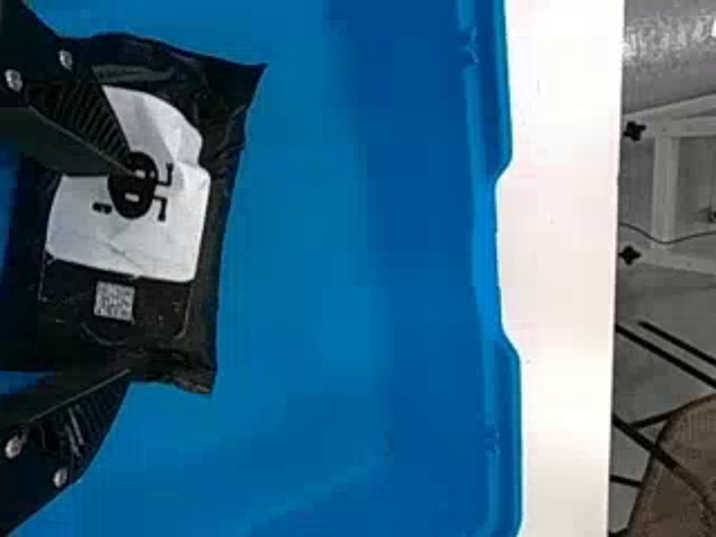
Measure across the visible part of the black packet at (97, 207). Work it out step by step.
Actual size: about 8.1 cm
Edges: (13, 194), (225, 227)
Size in the image = sqrt((225 - 13)^2 + (227 - 194)^2) = 215 px
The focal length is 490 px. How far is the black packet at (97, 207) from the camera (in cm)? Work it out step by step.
Distance = focal length * actual size / size in the image = 490 * 8.1 / 215 = 18.5 cm
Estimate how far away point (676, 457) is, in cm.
120.1
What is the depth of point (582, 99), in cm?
31.5
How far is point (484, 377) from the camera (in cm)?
23.1
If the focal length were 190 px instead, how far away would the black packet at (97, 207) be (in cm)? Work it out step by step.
Distance = focal length * actual size / size in the image = 190 * 8.1 / 215 = 7.2 cm
